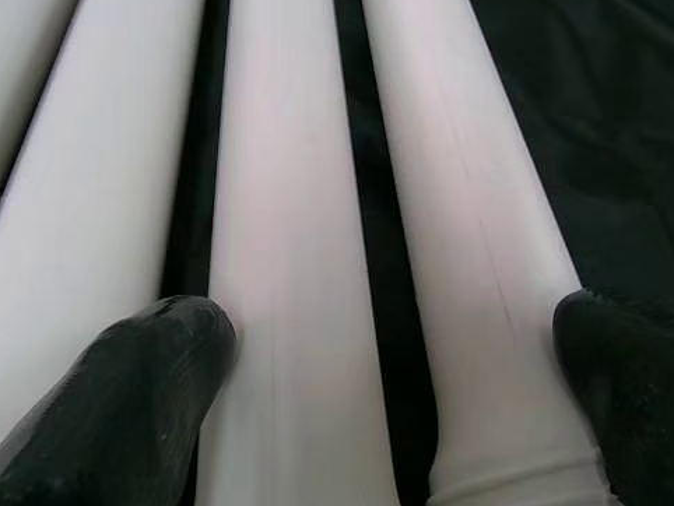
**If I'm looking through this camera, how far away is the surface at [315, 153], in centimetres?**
12.7

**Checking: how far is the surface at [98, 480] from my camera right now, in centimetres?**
5.7

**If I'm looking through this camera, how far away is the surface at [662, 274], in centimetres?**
14.0

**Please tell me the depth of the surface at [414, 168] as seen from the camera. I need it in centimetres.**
13.2

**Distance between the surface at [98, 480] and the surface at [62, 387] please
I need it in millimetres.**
15

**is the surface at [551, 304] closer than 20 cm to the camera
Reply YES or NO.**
YES

